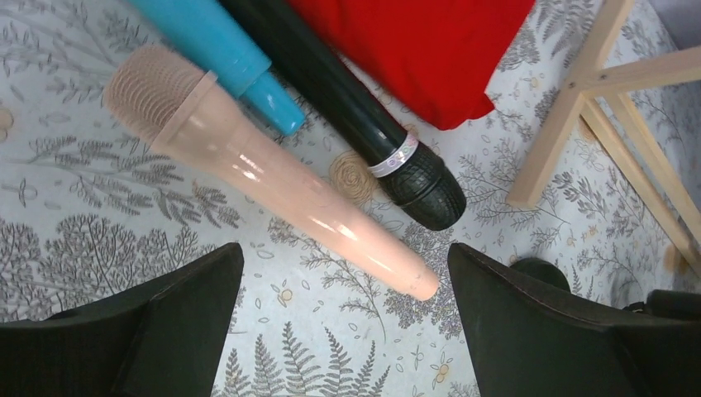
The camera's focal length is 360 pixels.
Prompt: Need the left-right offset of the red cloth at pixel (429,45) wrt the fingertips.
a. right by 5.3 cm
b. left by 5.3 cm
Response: a

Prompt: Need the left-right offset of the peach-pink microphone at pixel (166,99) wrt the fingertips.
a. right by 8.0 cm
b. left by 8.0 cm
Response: b

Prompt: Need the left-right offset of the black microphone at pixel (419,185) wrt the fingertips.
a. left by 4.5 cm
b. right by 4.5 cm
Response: b

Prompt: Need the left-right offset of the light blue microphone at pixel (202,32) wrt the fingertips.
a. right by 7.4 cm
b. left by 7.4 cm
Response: b

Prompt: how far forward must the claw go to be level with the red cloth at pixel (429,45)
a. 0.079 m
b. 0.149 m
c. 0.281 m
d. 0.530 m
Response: b

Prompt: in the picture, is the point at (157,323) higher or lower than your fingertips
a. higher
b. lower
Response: b

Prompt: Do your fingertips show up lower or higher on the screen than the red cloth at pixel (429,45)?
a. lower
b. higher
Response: a

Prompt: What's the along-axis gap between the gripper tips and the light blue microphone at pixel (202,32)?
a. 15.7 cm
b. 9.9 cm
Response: b

